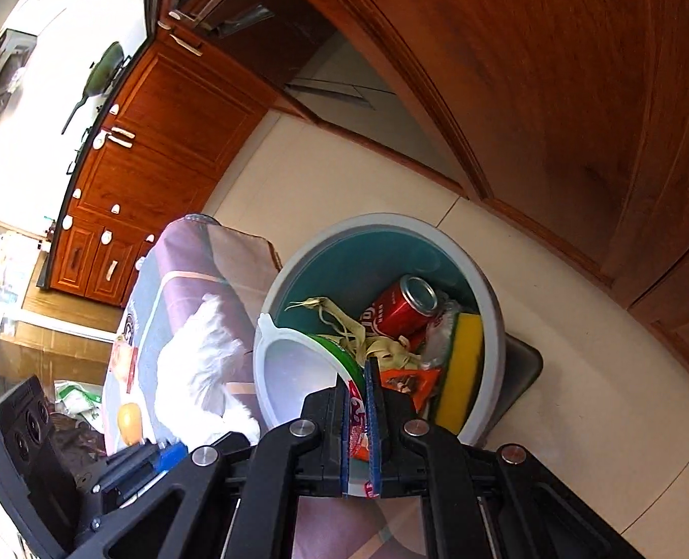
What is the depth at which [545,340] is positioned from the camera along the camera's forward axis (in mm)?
488

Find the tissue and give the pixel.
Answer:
[193,368]

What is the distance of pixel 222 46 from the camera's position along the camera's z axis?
58.8 cm

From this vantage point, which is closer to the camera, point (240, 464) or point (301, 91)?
point (240, 464)

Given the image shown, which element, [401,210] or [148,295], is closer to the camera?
[148,295]

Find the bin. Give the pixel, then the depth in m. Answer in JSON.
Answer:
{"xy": [493, 328], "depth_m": 0.179}

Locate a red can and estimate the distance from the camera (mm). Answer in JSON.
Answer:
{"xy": [402, 308], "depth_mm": 331}

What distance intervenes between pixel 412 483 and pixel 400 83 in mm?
368

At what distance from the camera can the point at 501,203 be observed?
0.48 meters

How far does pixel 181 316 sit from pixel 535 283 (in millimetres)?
599

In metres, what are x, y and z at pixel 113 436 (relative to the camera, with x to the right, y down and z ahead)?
(-0.528, 0.346, 0.493)

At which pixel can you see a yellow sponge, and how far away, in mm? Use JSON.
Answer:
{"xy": [463, 368], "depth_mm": 252}

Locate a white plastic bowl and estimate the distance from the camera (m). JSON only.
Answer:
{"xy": [289, 374], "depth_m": 0.155}

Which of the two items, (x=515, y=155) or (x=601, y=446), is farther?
(x=601, y=446)

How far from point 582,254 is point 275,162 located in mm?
1153

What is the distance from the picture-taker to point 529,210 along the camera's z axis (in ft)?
1.33

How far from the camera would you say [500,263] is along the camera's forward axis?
1.909ft

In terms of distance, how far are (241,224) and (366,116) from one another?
0.83 meters

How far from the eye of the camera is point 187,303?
0.36 metres

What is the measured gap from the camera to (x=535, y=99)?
0.587 ft

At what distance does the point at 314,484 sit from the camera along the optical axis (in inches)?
2.70

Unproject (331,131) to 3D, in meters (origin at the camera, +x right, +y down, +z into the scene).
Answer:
(-0.044, -0.462, 0.900)
